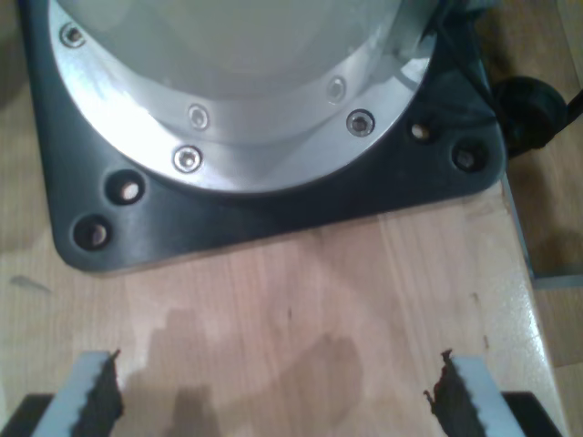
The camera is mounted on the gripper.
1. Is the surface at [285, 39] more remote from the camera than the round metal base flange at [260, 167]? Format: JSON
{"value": false}
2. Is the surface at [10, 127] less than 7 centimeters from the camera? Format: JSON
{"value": false}
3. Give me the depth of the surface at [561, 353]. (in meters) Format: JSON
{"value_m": 0.885}
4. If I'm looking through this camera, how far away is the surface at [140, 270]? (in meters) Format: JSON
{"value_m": 0.177}
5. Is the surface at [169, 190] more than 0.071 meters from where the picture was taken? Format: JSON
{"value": true}
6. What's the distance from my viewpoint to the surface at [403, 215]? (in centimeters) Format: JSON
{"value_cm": 17.9}
